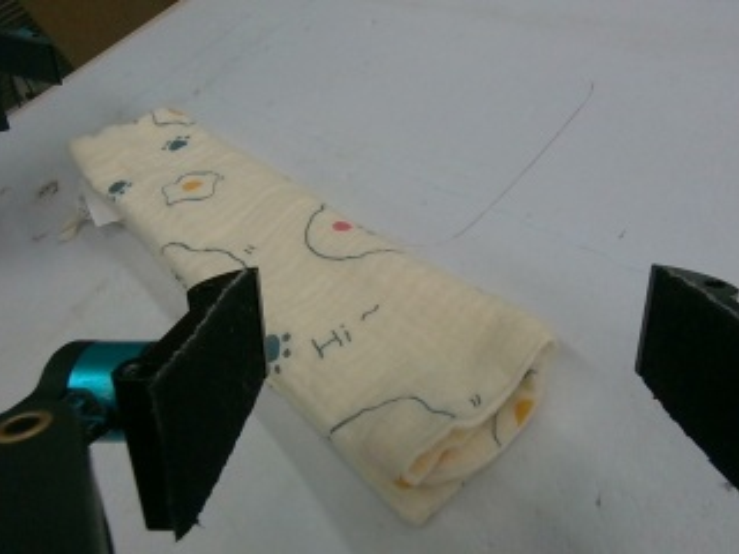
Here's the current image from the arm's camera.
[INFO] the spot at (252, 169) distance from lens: 26.1 cm
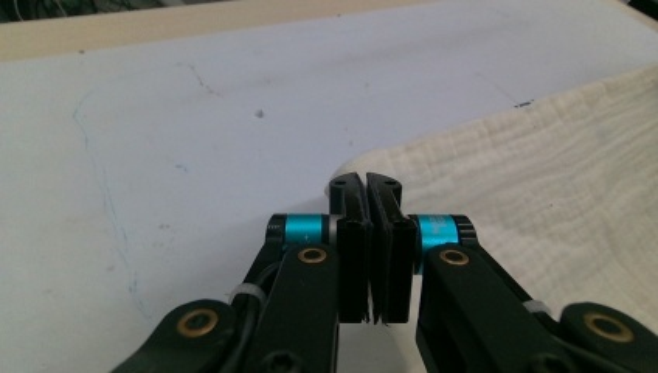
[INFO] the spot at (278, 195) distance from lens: 17.6 cm
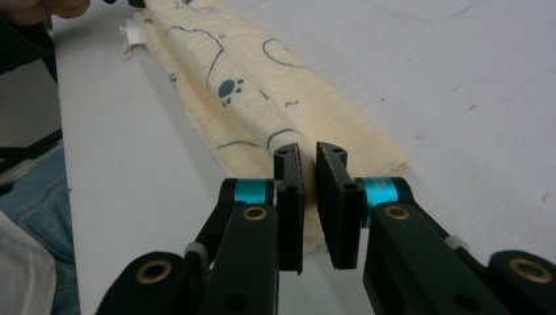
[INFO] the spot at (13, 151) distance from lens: 126.1 cm
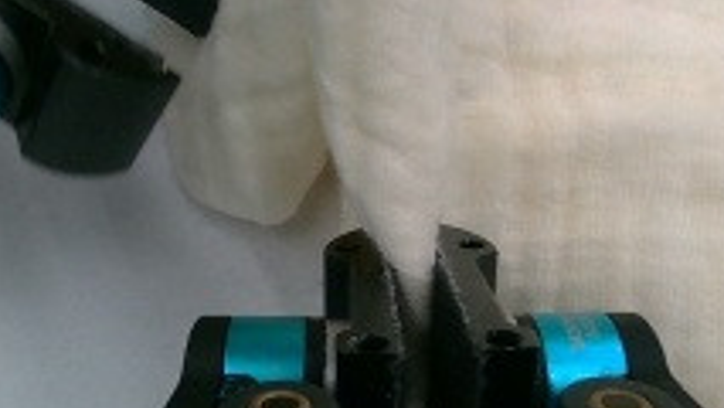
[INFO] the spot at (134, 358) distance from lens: 12.8 cm
